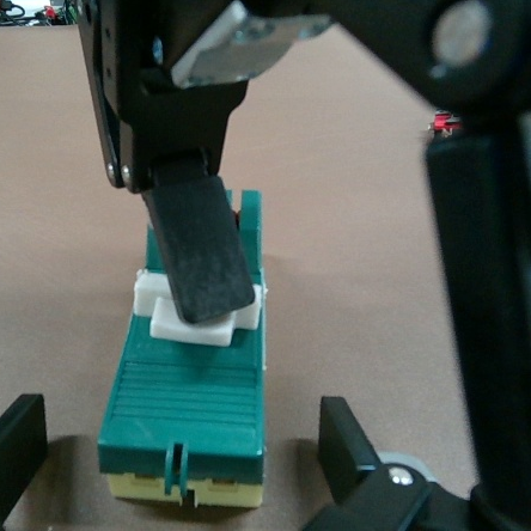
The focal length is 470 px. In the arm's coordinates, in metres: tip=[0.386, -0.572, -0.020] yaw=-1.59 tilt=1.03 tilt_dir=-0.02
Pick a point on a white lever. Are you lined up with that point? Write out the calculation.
White lever: at (193, 331)
Where the gripper would land, going straight down: (181, 424)
Error right in the image ~ 0.006 m
Error up in the image ~ -0.001 m
Image right, in the arm's axes = (cos(yaw), sin(yaw)) = (cos(-1.59), sin(-1.59)) = (-0.019, -1.000)
Image up, in the arm's axes = (-sin(yaw), cos(yaw)) = (1.000, -0.019)
Move = error right * image right + error up * image up = 0.006 * (-0.019, -1.000) + (-0.001) * (1.000, -0.019) = (-0.001, -0.006) m
New position = tip + move = (0.386, -0.572) + (-0.001, -0.006) = (0.385, -0.578) m
Distance to move = sqrt((-0.001)**2 + (-0.006)**2) = 0.006 m
Lined up (within 0.02 m)? 0.006 < 0.02, so yes
